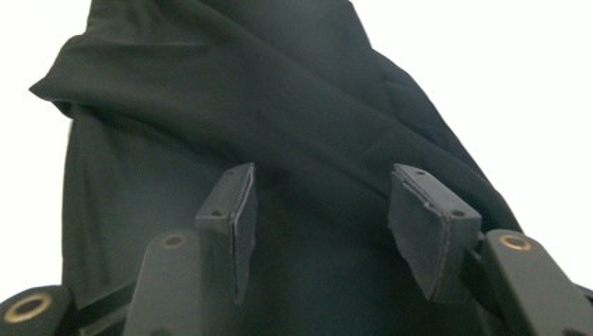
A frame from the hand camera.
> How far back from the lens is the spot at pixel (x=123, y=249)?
15.5 centimetres
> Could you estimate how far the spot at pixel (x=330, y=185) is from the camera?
16.8 centimetres
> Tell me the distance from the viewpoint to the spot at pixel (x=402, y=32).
21.5 centimetres
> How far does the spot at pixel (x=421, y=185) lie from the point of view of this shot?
8.8 centimetres
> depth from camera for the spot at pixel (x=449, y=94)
18.7 centimetres
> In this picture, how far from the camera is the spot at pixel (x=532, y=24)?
21.1 centimetres
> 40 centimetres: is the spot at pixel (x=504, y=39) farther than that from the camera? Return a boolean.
False
